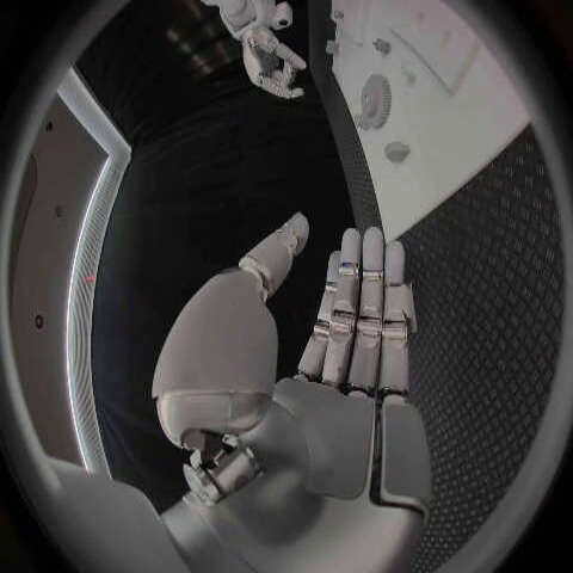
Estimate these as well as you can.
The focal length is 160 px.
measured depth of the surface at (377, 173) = 19.7 cm
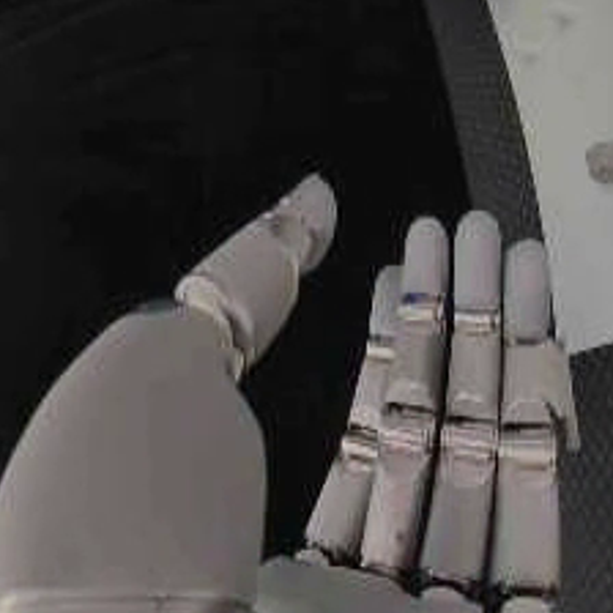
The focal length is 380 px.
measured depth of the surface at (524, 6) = 20.3 cm
